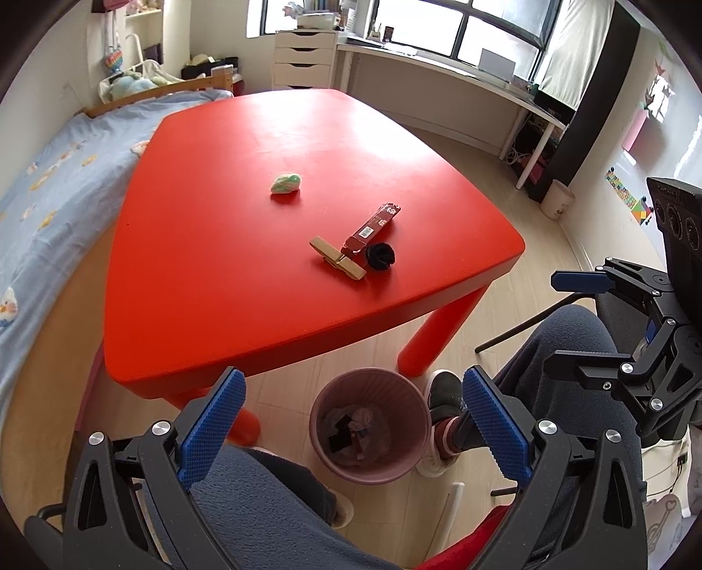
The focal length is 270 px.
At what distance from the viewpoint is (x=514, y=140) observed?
159.0 cm

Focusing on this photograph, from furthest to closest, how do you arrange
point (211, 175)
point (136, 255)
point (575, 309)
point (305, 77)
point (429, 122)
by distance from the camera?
point (429, 122) > point (305, 77) > point (211, 175) > point (575, 309) > point (136, 255)

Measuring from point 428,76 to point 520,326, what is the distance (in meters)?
1.839

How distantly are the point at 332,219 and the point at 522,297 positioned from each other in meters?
0.955

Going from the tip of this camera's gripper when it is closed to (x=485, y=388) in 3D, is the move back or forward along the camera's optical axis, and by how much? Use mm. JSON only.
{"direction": "back", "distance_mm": 41}

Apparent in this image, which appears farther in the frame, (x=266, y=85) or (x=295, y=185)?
(x=266, y=85)

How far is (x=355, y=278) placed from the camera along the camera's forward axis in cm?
23.5

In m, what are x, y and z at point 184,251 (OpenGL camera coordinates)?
(-0.171, 0.046, -0.230)

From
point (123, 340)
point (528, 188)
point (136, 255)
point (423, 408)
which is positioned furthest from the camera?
point (528, 188)

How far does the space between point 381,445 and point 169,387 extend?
0.503 m

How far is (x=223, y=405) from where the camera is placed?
85 mm

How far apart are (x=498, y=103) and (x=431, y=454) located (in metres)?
2.216

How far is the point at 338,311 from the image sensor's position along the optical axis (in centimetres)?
21.8

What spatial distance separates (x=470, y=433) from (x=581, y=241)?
1.543m

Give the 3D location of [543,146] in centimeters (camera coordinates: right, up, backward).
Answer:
(117.2, 93.4, -117.7)

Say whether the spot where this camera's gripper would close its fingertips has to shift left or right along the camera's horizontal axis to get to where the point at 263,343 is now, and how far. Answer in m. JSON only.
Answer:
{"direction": "left", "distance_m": 0.069}

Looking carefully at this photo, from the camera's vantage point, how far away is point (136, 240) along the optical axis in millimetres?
228

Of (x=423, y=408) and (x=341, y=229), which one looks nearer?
(x=341, y=229)

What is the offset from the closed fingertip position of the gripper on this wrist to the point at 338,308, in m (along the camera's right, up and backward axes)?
(-0.013, 0.025, -0.089)

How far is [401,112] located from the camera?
66.35 inches

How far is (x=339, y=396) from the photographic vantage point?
51.9 centimetres

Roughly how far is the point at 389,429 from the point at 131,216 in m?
0.633

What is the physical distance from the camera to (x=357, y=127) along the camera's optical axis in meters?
0.453

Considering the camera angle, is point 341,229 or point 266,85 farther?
point 266,85

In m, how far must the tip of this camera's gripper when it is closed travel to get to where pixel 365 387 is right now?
0.423

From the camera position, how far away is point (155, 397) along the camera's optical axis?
179 millimetres

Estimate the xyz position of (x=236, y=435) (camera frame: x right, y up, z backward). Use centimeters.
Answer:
(-23.1, -27.1, -44.2)
